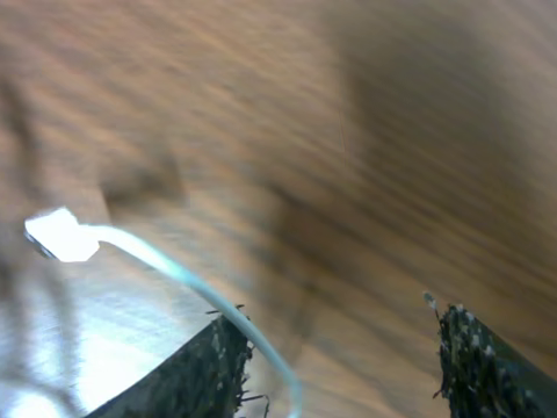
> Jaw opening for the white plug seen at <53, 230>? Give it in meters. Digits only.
0.015
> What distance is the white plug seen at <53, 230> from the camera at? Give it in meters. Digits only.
0.134
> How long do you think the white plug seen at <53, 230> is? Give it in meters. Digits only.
0.022
